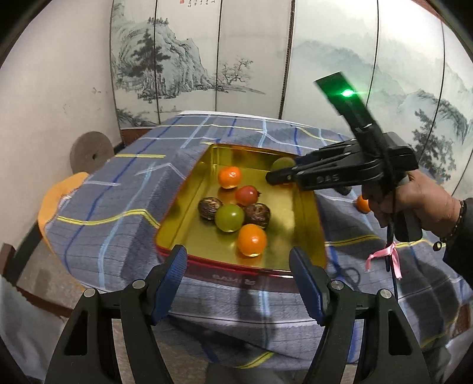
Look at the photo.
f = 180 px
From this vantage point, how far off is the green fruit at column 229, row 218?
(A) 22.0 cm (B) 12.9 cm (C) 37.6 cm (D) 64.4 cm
(A)
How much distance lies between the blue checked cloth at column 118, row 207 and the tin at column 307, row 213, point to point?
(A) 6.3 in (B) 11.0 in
(B)
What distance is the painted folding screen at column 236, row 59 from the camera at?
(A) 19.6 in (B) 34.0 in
(B)
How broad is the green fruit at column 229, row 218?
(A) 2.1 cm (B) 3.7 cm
(B)
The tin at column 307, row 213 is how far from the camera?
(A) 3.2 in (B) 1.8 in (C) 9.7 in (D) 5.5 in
(C)
